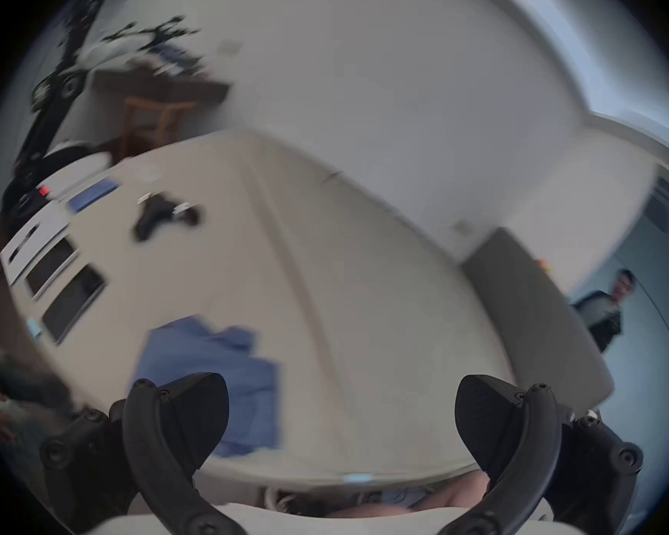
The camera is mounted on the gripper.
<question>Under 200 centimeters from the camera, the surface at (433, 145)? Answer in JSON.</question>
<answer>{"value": true}</answer>
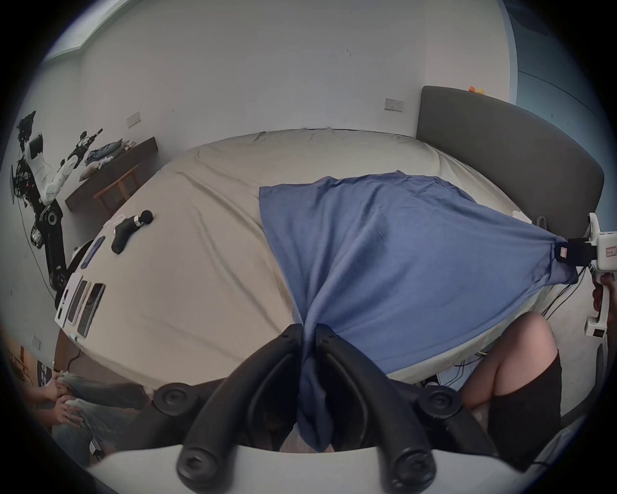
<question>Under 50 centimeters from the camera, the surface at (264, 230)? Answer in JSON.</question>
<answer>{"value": true}</answer>
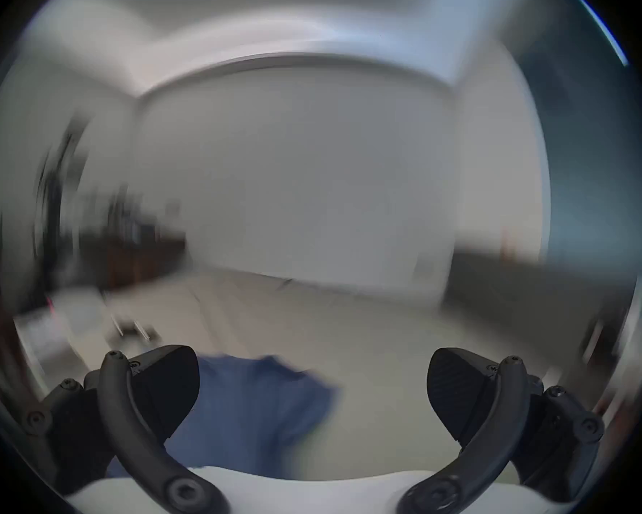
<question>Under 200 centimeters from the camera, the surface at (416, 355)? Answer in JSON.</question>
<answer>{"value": true}</answer>
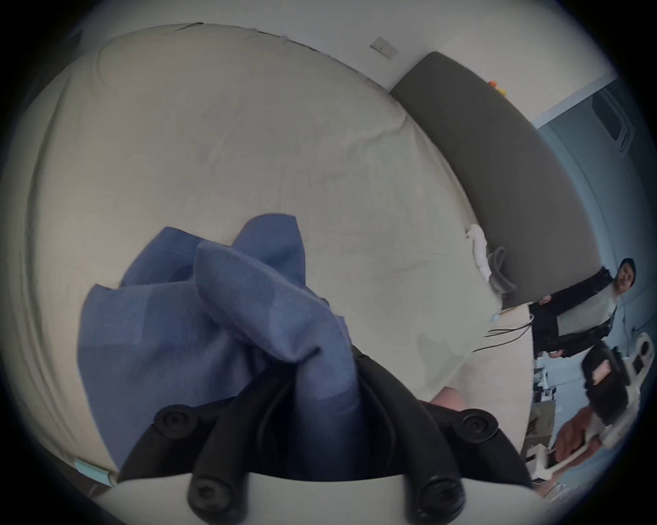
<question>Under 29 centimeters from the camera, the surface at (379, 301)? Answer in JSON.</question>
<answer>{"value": true}</answer>
